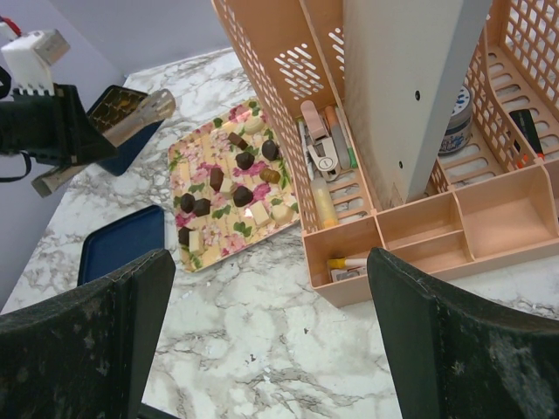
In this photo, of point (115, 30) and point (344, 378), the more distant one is point (115, 30).
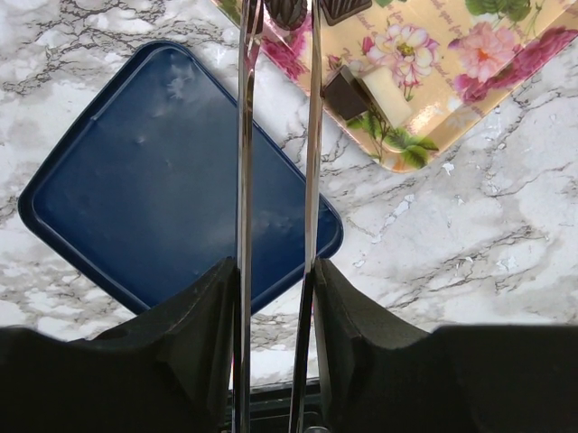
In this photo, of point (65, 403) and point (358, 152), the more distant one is point (358, 152).
